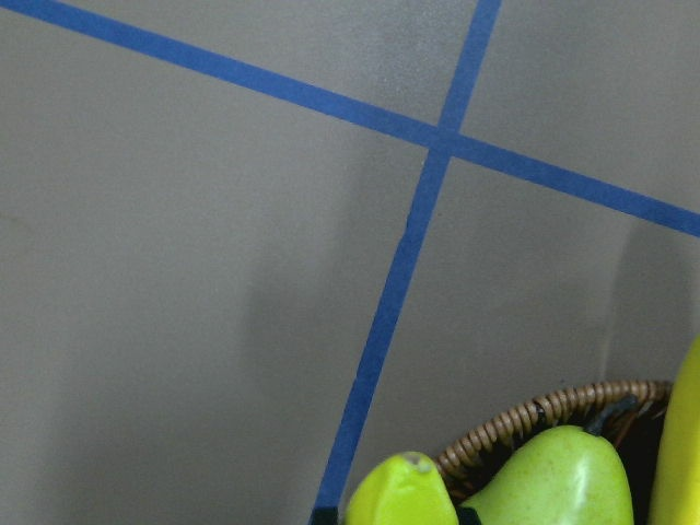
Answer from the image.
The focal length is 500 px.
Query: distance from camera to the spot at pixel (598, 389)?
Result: 0.181 meters.
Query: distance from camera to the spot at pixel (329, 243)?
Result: 0.219 meters.
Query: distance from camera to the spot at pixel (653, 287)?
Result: 0.224 meters.
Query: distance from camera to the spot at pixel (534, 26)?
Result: 0.225 meters.
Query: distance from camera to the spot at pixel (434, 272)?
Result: 0.221 meters.
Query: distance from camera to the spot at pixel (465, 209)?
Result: 0.222 meters.
